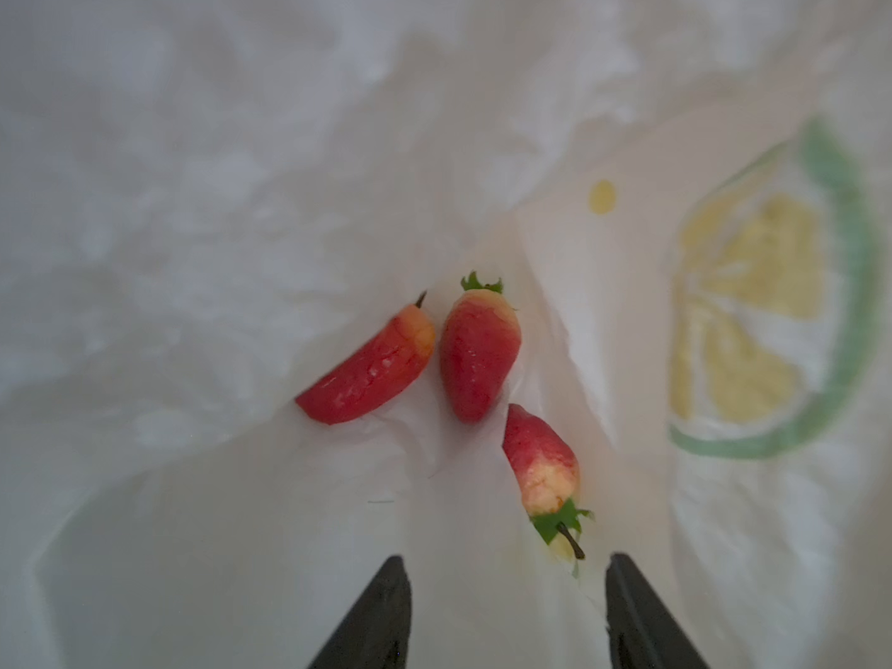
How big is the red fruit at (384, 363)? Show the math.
Real span: about 7.2 cm
Opposite edges: (317, 420), (432, 325)
Span in the image = sqrt((432 - 317)^2 + (420 - 325)^2) = 149 px
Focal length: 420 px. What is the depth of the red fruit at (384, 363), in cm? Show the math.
Depth = focal length * real span / span in the image = 420 * 7.2 / 149 = 20.3 cm
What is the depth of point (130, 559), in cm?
14.8
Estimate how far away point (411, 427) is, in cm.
23.7
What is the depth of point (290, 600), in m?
0.170
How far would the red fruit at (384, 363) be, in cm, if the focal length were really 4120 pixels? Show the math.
Depth = focal length * real span / span in the image = 4120 * 7.2 / 149 = 199.1 cm
